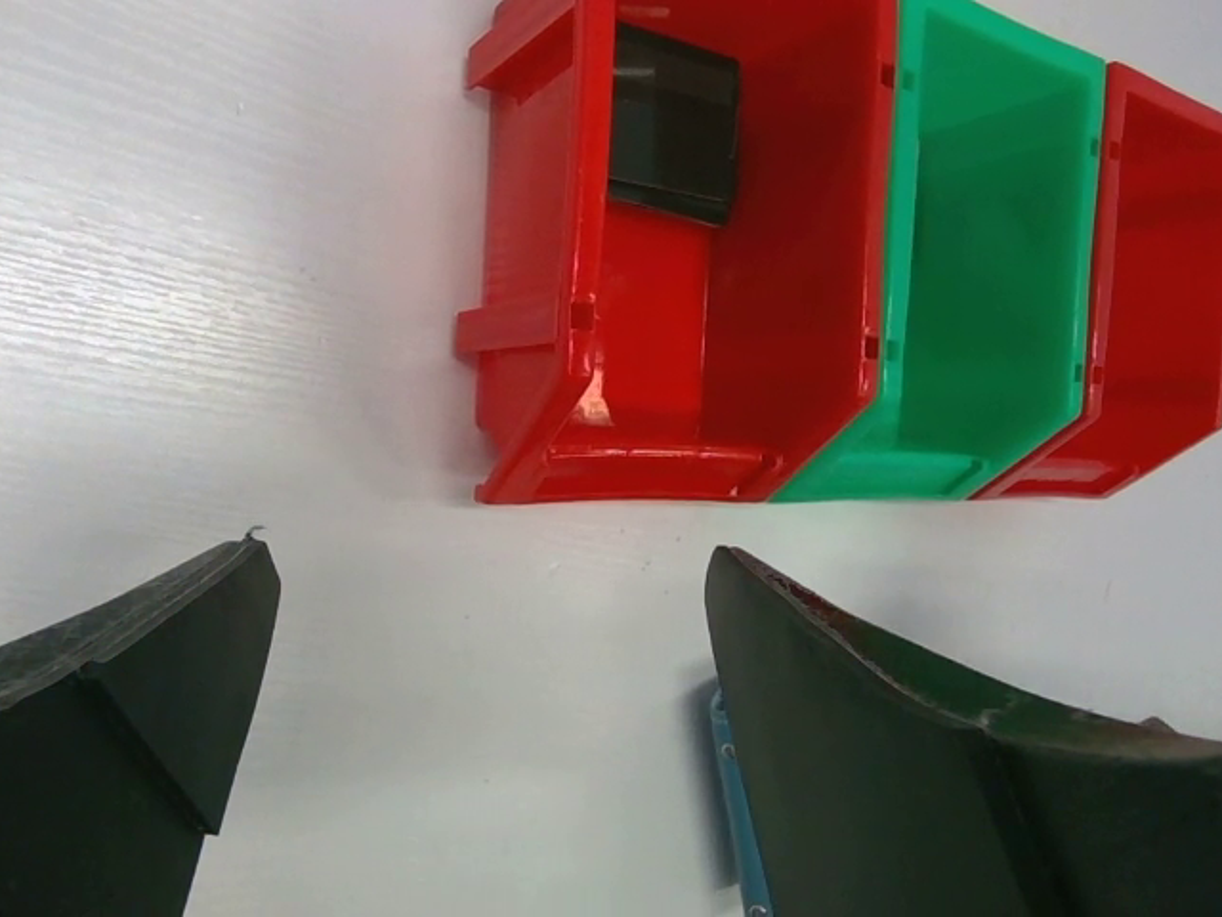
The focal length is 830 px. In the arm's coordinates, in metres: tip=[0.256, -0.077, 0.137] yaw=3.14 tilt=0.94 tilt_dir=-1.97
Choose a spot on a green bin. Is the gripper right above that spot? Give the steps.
Green bin: at (999, 90)
Where the gripper would land: (315, 501)
Error right in the image: about 0.260 m
Error up in the image: about 0.158 m
Image right, in the arm's axes = (cos(yaw), sin(yaw)) = (cos(3.14), sin(3.14)) = (-1.000, 0.002)
Image up, in the arm's axes = (-sin(yaw), cos(yaw)) = (-0.002, -1.000)
Move = error right * image right + error up * image up = 0.260 * (-1.000, 0.002) + 0.158 * (-0.002, -1.000) = (-0.260, -0.157) m
Target = tip + move = (0.256, -0.077) + (-0.260, -0.157) = (-0.004, -0.234) m
Distance to move = sqrt((-0.260)^2 + (-0.157)^2) = 0.304 m
Lined up (within 0.02 m)? 0.304 >= 0.02, so no
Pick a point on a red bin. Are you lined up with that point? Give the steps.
Red bin: at (667, 339)
Where the gripper would land: (315, 501)
Error right in the image: about 0.138 m
Error up in the image: about 0.058 m
Image right, in the arm's axes = (cos(yaw), sin(yaw)) = (cos(3.14), sin(3.14)) = (-1.000, 0.002)
Image up, in the arm's axes = (-sin(yaw), cos(yaw)) = (-0.002, -1.000)
Move = error right * image right + error up * image up = 0.138 * (-1.000, 0.002) + 0.058 * (-0.002, -1.000) = (-0.138, -0.058) m
Target = tip + move = (0.256, -0.077) + (-0.138, -0.058) = (0.118, -0.135) m
Distance to move = sqrt((-0.138)^2 + (-0.058)^2) = 0.150 m
Lined up (within 0.02 m)? 0.150 >= 0.02, so no
